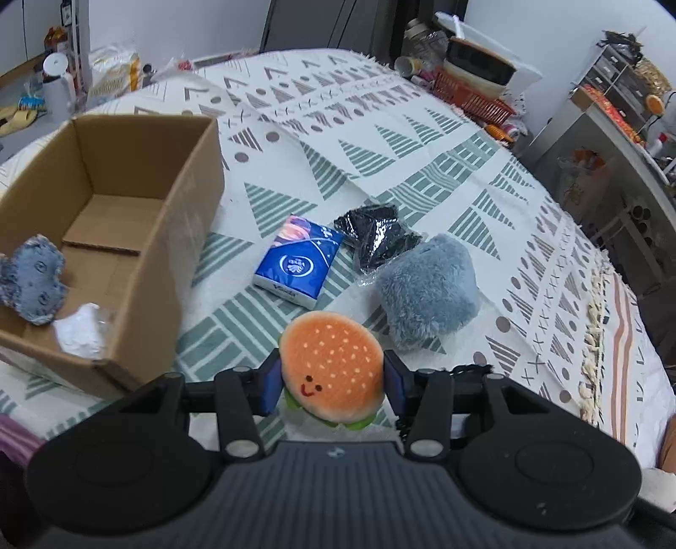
- How much further from the lens than the spot at pixel (157, 210) is the spot at pixel (169, 72), in inches?
= 27
- The spot at pixel (591, 233) is how far from the camera, in inches?
= 28
- Depth order question: does the spot at pixel (413, 322) come after the spot at pixel (479, 143) going away from the camera?
= No.
- How far away from the viewer does the spot at pixel (100, 291) sit, in inches?
= 8
- Judging from the image, how far is the spot at pixel (100, 291) from the spot at pixel (169, 72), in inches?
= 49
- Measure the spot at pixel (591, 233) to the spot at pixel (218, 74), straight line. In inches, please.
= 41
- the depth at the spot at pixel (218, 74), in inches?
= 16
- Find the real distance, not the image one, between the spot at pixel (157, 210) and the spot at pixel (413, 322). In inches, please.
= 9
